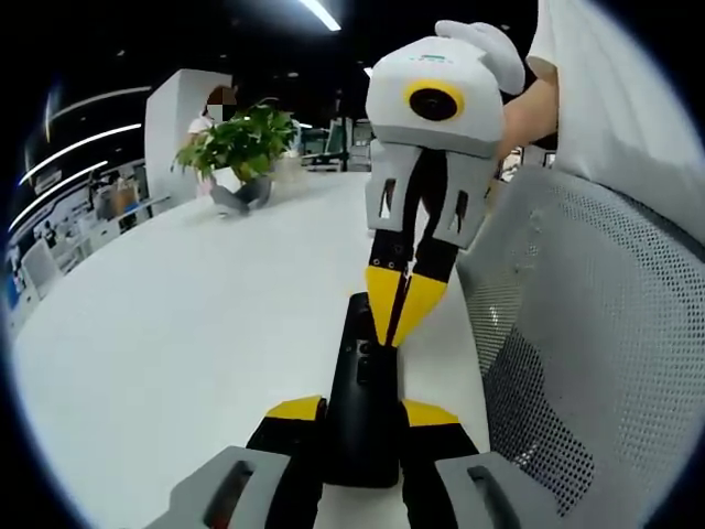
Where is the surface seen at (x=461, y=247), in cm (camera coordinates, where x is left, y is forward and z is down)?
(-5.6, 12.7, -2.1)

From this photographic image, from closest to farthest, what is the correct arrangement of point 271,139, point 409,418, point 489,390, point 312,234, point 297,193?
point 409,418 → point 489,390 → point 312,234 → point 271,139 → point 297,193

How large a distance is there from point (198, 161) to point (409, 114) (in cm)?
63.4

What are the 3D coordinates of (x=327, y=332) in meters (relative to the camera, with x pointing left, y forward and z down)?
(0.029, 0.179, 0.038)

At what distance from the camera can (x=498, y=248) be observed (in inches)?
9.04

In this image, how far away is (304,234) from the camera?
365mm

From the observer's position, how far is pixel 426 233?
0.134 m

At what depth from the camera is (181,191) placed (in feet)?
6.258

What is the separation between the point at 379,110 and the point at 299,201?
1.792 ft

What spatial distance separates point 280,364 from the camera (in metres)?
0.149

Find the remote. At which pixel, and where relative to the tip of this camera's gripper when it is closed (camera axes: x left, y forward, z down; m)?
[361,397], offset (-0.001, -0.018, 0.006)

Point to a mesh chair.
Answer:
(584,331)

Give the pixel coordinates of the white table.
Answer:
[165, 331]

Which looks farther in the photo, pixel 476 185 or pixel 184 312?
pixel 184 312

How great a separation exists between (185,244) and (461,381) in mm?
488

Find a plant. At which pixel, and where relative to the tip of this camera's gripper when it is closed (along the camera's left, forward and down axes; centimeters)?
(240,143), offset (31.9, 33.5, -41.4)

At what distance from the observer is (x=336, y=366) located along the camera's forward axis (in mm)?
142

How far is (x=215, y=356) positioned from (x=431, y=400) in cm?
15.9

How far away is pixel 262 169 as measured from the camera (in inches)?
20.63

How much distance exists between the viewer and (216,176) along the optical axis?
1.758 ft

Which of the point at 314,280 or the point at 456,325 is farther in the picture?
the point at 314,280
